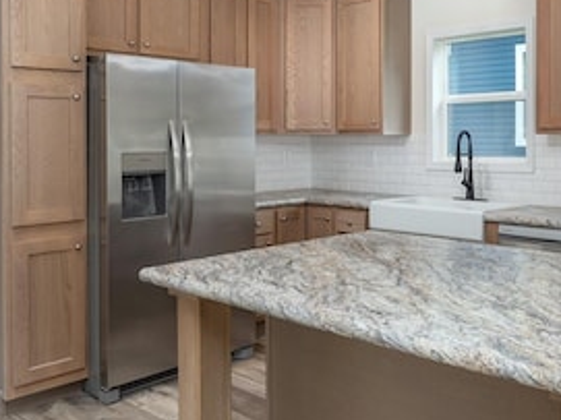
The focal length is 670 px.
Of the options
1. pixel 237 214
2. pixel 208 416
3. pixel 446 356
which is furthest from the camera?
pixel 237 214

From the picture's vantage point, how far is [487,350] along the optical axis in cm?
121

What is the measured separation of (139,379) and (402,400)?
2.02m

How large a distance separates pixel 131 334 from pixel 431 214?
5.61 ft

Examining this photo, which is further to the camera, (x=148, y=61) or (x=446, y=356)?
(x=148, y=61)

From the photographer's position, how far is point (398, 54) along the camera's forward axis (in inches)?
177

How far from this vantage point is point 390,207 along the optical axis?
403 centimetres

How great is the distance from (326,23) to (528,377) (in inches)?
155

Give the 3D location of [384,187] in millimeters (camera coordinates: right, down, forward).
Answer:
(776, -172, 4876)

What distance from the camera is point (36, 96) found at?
3427mm

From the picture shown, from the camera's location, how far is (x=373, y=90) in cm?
446

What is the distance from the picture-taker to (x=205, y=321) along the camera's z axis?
219 centimetres

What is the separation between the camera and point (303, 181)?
5.43 metres

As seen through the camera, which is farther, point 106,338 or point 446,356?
point 106,338

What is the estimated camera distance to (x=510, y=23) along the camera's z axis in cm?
395

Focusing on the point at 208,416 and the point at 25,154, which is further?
the point at 25,154

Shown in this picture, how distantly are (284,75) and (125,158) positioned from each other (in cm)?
170

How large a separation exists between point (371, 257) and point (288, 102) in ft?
9.57

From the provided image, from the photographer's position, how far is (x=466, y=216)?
3.53 m

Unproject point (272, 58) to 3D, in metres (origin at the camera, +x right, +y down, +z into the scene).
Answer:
(-0.05, -1.09, 4.80)

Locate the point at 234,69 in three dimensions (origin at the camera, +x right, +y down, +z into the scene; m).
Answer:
(-0.25, -0.83, 3.94)

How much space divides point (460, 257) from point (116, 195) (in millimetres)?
2011

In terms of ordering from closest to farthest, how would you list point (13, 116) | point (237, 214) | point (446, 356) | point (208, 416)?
point (446, 356) → point (208, 416) → point (13, 116) → point (237, 214)
